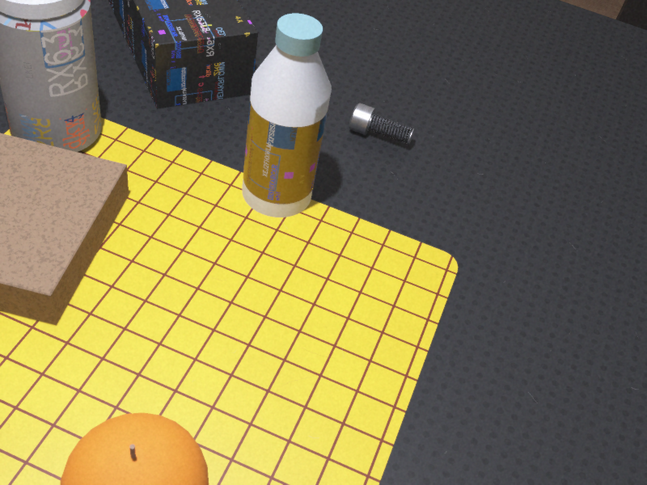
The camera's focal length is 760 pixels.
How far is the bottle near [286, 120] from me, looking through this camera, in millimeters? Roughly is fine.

Depth: 520 mm.

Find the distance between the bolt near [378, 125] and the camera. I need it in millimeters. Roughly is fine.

That's 660 mm.

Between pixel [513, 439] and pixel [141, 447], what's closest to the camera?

Looks like pixel [141, 447].

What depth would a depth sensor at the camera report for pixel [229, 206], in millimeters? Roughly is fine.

Maybe 591 mm.

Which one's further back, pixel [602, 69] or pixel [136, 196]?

I'd go with pixel [602, 69].

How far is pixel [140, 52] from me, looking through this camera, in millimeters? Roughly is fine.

Close to 668 mm.

